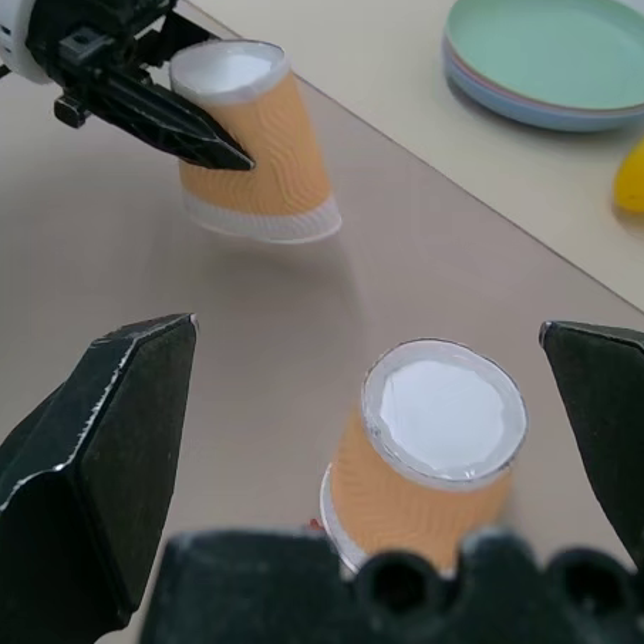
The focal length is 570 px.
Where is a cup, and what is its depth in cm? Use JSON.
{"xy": [279, 202], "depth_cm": 28.8}
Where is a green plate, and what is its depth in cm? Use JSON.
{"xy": [555, 43], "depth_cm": 50.2}
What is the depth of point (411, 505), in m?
0.173
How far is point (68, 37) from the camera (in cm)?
22.8
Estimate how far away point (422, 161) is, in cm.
41.5
